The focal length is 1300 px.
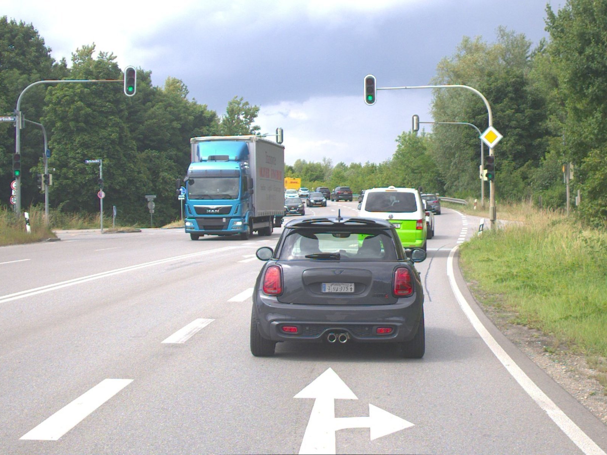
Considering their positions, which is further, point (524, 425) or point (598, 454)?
point (524, 425)

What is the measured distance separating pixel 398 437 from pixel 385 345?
3.35 meters

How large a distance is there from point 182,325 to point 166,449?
27.0 feet

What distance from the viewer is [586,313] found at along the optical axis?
16.8m

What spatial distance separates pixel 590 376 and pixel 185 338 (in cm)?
491

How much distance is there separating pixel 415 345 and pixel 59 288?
39.2 feet

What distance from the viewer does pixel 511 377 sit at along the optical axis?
11.8 metres

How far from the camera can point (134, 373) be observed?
11.7 meters

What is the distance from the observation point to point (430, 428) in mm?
9050

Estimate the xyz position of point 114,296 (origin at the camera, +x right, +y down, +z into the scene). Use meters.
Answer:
(-3.01, 1.10, 20.79)

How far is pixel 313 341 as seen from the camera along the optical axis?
39.8 ft

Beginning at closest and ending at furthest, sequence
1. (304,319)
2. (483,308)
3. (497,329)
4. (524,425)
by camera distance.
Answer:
(524,425), (304,319), (497,329), (483,308)

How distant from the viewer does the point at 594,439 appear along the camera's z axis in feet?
28.3

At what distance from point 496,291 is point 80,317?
336 inches

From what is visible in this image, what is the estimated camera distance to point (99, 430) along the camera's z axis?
8.78m

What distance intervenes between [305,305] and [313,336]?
0.99 feet

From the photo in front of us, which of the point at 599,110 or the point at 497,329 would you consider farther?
the point at 599,110

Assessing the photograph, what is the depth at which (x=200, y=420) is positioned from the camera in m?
9.31

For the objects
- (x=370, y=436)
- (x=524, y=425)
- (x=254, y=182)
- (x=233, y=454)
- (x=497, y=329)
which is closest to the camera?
(x=233, y=454)

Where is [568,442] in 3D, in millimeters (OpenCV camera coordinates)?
(1739, 1402, 8499)

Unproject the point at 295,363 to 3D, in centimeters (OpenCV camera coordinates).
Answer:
(-8, 131, 1255)

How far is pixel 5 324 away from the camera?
1627 centimetres

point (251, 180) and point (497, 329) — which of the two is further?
point (251, 180)
